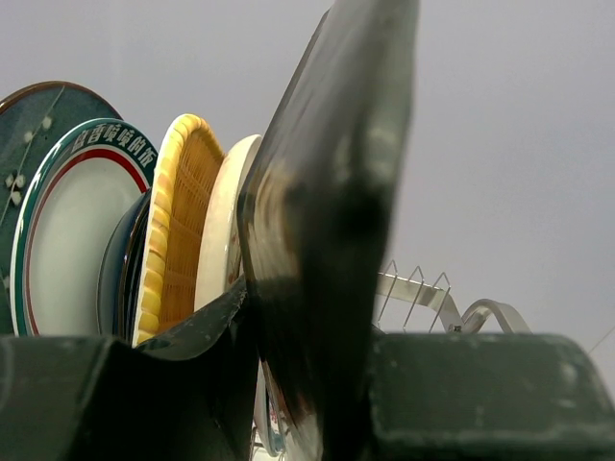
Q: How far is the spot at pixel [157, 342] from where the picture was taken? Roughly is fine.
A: It's 8 centimeters away.
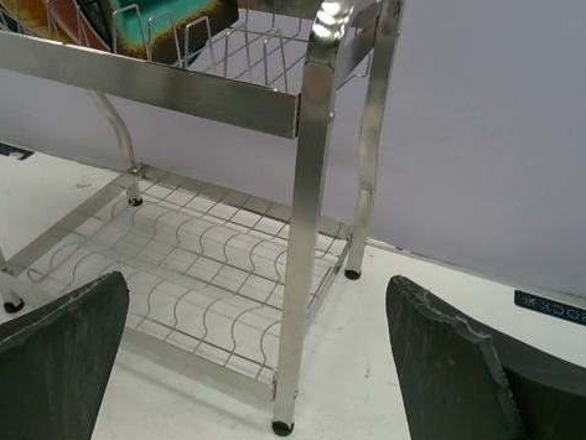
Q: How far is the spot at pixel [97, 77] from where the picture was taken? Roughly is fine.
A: It's 34 centimeters away.
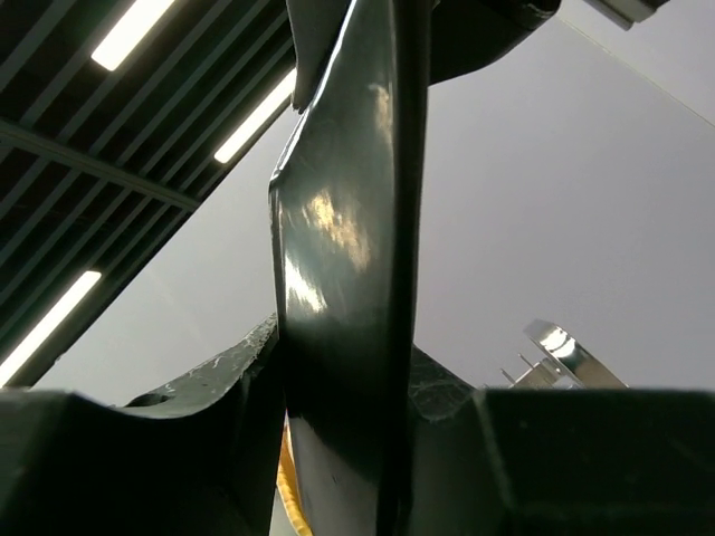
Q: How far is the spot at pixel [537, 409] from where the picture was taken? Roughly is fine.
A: It's 3 centimeters away.
